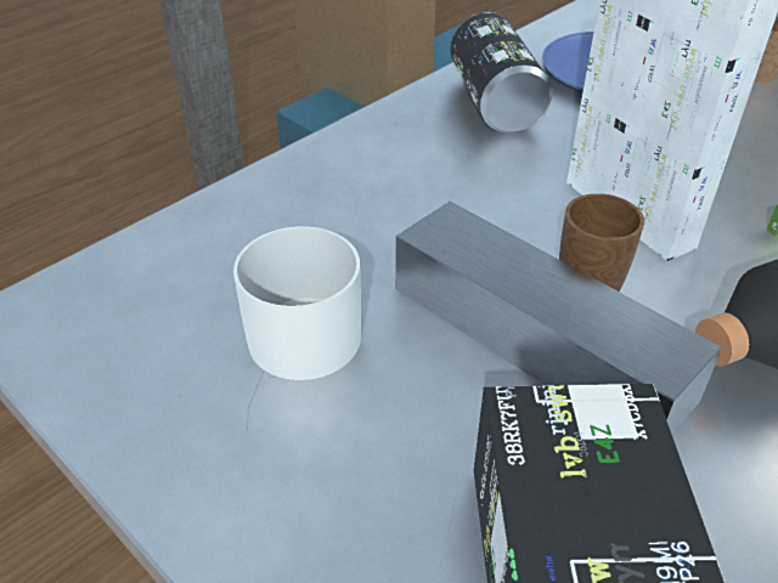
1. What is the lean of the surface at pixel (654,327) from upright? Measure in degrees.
90
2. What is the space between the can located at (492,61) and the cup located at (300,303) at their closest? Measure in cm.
25.0
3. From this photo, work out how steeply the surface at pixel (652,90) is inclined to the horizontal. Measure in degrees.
90
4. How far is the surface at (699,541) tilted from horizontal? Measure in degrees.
0
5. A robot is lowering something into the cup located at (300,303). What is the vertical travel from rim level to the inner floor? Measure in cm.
6.1
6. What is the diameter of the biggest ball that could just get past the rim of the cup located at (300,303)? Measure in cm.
7.3
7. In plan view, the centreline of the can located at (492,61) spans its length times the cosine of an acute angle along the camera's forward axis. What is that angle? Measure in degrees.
10
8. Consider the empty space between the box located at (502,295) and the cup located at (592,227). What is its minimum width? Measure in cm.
1.1
